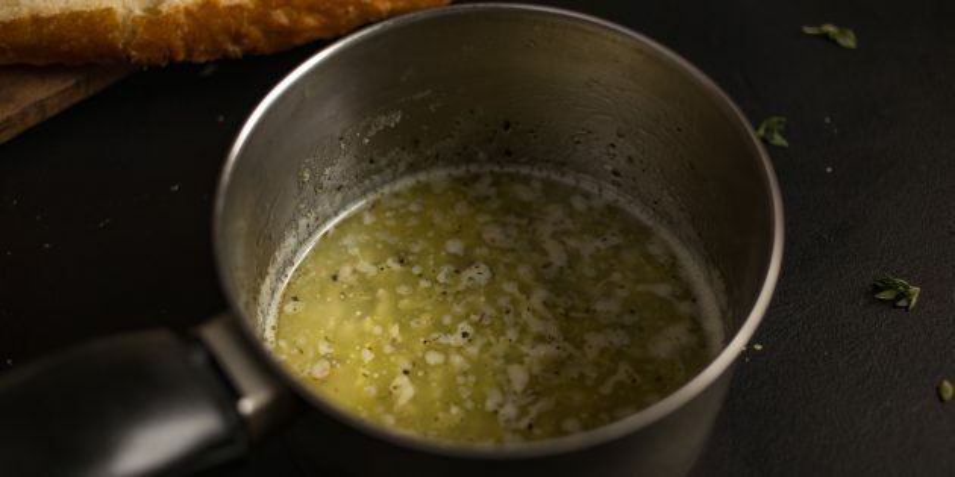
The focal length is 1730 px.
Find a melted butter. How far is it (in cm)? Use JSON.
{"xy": [491, 311], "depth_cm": 51.1}
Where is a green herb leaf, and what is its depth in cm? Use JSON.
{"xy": [834, 34], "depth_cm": 60.3}
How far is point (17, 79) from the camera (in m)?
0.558
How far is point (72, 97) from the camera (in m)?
0.563
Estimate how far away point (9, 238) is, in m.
0.535
